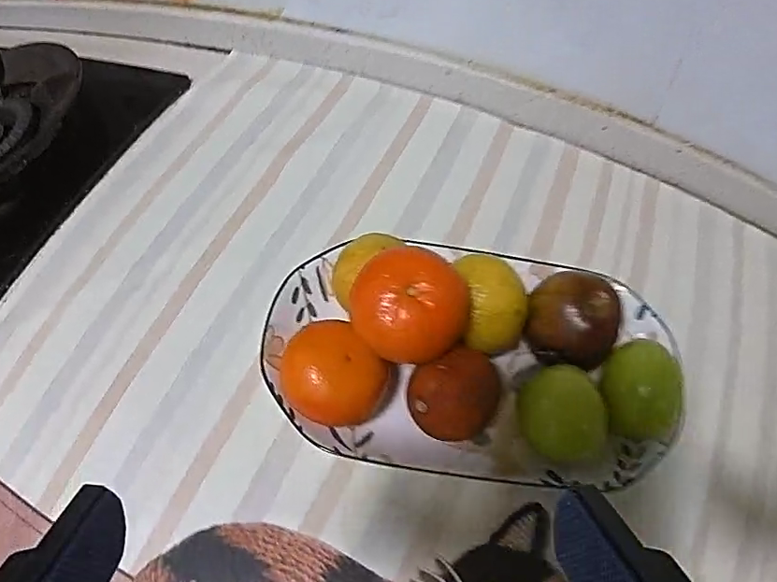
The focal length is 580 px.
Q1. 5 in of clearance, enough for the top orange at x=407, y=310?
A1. yes

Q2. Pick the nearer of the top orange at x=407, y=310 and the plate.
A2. the top orange

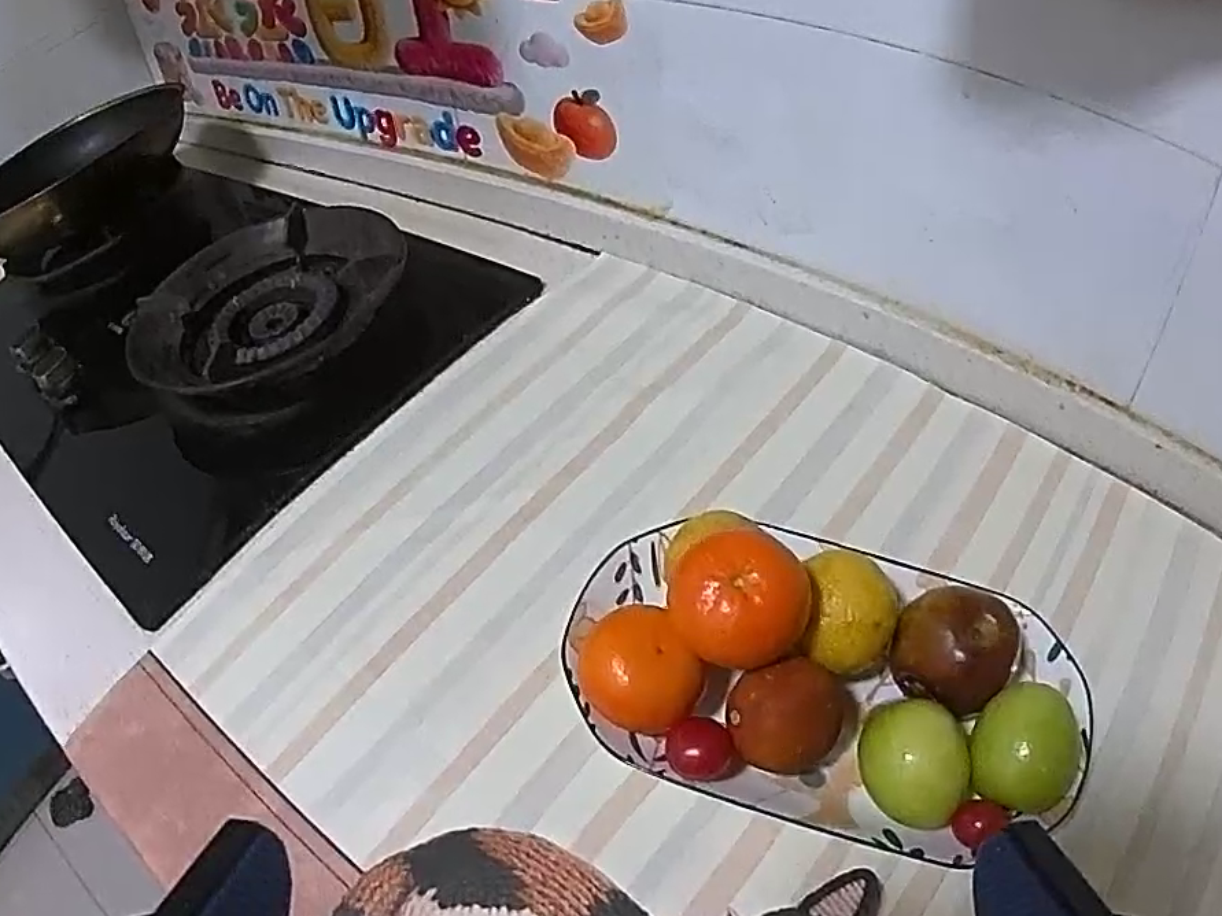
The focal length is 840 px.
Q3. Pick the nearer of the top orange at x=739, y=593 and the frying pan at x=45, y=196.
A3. the top orange

